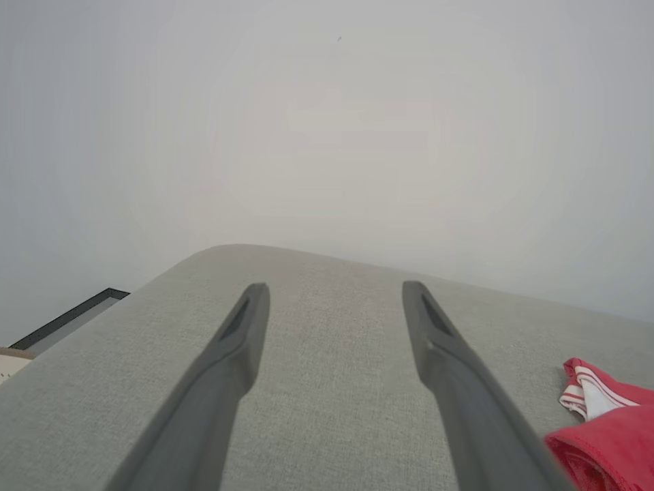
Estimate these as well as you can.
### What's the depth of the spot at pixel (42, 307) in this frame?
85.9 cm

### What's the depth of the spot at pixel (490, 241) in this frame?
68.3 cm

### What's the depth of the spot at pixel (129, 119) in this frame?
76.1 cm

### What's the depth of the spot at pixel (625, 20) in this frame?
50.8 cm

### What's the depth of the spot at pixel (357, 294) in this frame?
42.9 cm

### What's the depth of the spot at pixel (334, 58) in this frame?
62.5 cm

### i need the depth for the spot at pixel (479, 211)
66.6 cm

